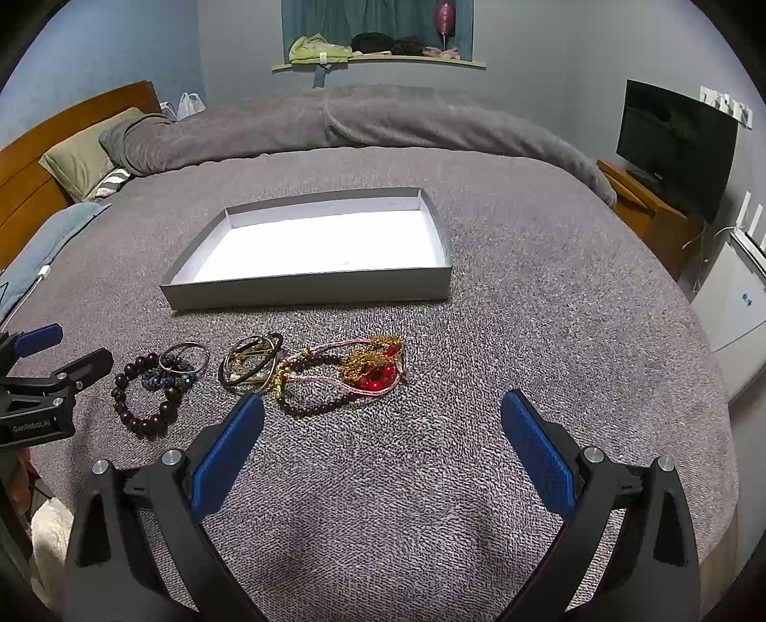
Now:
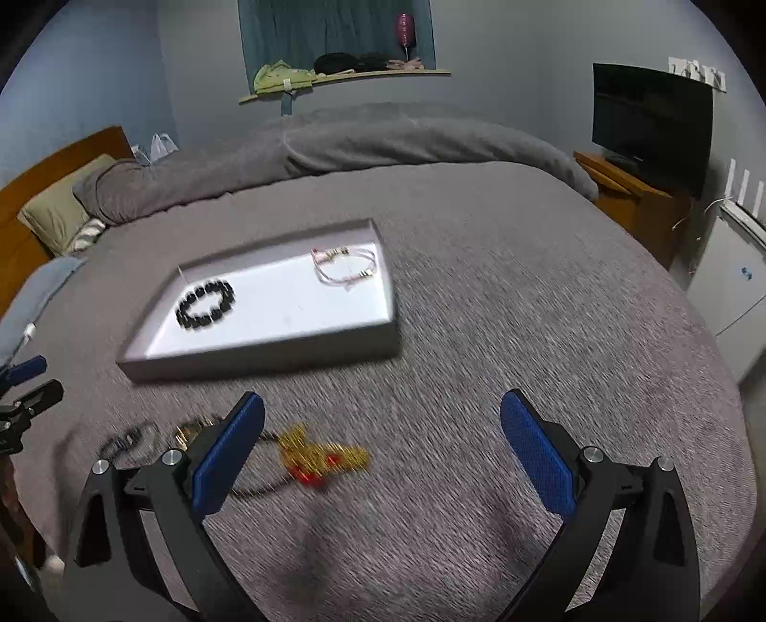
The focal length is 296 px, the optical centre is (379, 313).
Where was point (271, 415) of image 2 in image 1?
[332, 340]
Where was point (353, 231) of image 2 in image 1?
[401, 196]
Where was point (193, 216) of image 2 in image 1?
[228, 171]
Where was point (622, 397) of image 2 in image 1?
[626, 361]
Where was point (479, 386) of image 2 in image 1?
[516, 331]
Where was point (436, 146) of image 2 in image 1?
[471, 135]
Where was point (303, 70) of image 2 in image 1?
[339, 46]
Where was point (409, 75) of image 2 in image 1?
[444, 63]
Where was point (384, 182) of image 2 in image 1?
[422, 160]
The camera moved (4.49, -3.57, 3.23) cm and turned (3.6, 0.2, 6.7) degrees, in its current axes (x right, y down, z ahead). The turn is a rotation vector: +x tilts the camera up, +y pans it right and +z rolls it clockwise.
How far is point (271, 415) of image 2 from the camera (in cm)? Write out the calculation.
Same point in image 1: (332, 340)
Lens distortion: too large to triangulate
Depth by eye ≈ 20.1 cm
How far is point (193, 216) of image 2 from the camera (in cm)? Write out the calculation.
Same point in image 1: (228, 171)
Lens distortion: too large to triangulate
Depth by eye ≈ 63.7 cm
